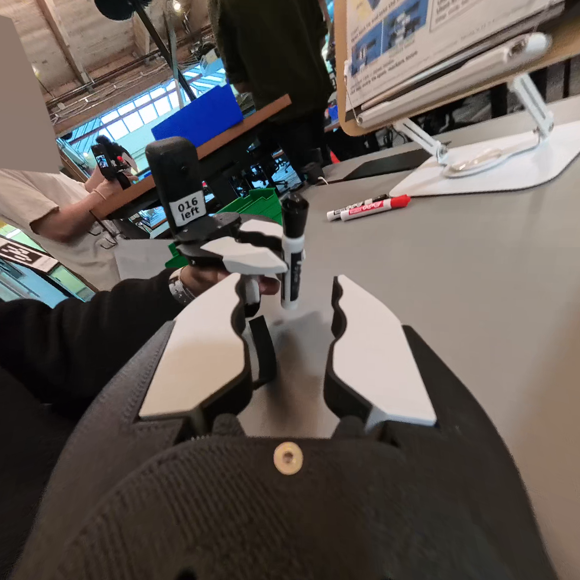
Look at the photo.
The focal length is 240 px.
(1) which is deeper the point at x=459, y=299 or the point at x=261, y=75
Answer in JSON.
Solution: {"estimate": "point at x=261, y=75"}
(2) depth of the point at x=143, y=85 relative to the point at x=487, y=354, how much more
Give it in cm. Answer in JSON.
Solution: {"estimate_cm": 481.2}
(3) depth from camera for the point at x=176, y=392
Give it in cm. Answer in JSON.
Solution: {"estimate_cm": 6.7}
